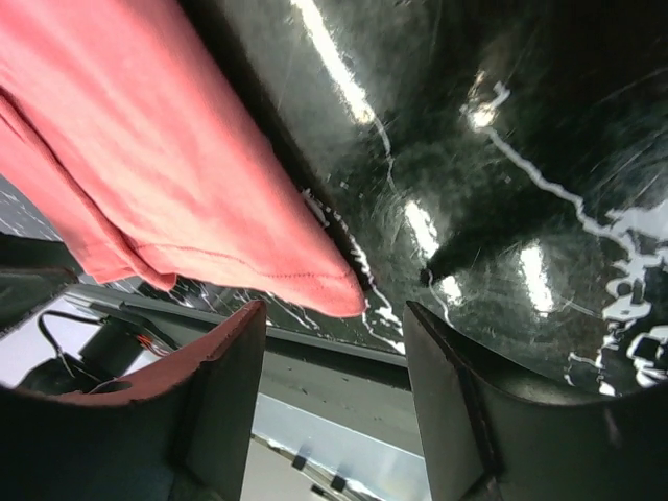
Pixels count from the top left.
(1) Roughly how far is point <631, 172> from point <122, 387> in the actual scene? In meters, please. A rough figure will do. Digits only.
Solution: 0.11
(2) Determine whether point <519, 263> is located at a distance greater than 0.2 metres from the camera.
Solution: no
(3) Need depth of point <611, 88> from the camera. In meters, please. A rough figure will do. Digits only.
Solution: 0.07
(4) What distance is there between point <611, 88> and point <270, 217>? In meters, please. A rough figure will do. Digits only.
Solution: 0.11
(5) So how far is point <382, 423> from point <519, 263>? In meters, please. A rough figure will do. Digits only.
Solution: 0.23
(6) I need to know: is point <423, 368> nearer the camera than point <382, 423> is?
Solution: yes
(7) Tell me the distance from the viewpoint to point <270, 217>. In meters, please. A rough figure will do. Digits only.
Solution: 0.15
